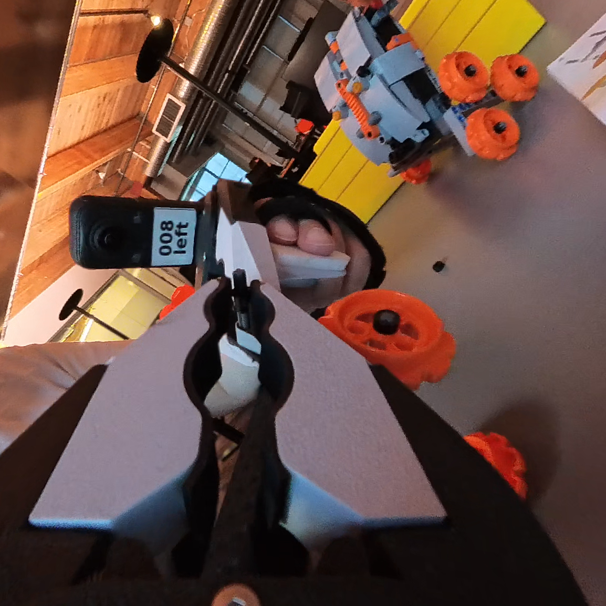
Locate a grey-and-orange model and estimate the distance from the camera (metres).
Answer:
[410, 86], 0.355 metres

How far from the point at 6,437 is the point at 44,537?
379 mm

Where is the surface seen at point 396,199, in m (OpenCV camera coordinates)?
(0.099, -0.115, 0.515)

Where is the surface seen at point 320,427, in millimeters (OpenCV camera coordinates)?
(2, 24, 80)

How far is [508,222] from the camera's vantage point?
0.910 feet

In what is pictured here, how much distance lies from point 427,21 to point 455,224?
0.742 ft

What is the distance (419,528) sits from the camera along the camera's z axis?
0.065 meters

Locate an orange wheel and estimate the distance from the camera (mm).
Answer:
(388, 337), 137 mm

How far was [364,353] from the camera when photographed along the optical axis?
0.427 feet

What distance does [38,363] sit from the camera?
399 mm

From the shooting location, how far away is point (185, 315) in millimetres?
108

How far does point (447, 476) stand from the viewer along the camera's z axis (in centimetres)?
7.4

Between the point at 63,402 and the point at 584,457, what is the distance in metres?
0.157

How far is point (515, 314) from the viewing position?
21.9 centimetres

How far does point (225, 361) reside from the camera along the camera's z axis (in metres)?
0.464
